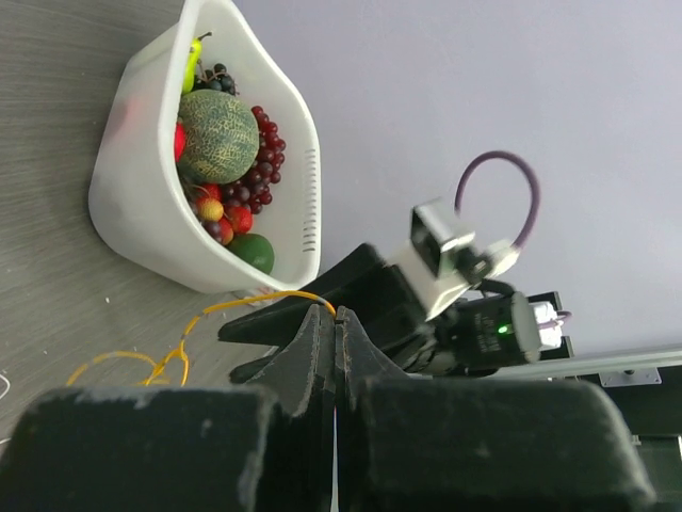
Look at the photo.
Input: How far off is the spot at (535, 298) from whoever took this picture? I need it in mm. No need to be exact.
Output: 590mm
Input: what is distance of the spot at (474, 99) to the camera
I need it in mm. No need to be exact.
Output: 783mm
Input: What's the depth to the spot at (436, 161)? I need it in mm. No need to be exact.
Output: 838mm
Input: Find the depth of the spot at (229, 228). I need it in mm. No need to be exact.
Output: 544mm
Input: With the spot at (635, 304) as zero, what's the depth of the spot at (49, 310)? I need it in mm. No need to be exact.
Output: -428mm
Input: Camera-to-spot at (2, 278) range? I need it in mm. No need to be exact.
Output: 353mm
